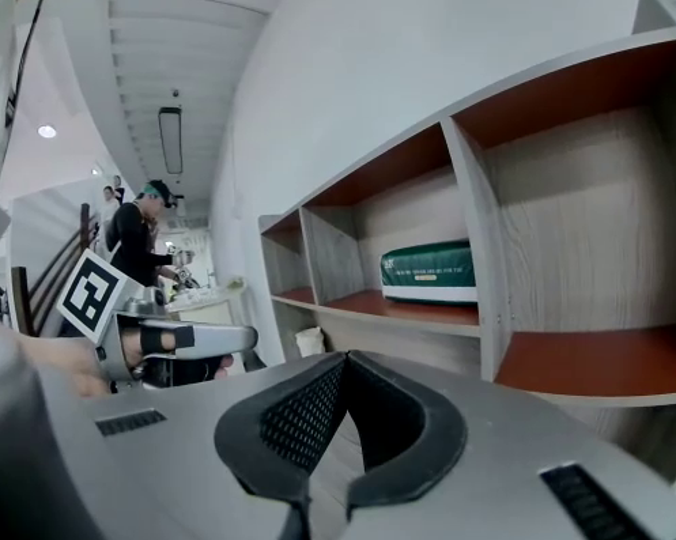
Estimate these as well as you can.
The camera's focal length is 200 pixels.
Q: Give me the direct distance from the spot at 293,158 to the spot at 437,214.
A: 11.6 cm B: 25.0 cm C: 53.8 cm D: 115.7 cm
A: C
Q: How far is the spot at 325,338 from where the picture was taken?
A: 39.5 cm B: 69.3 cm
A: B
Q: Measure how far the spot at 415,320 and the spot at 415,110 are from each other.
A: 7.2 cm B: 15.7 cm C: 34.3 cm D: 75.0 cm
A: C
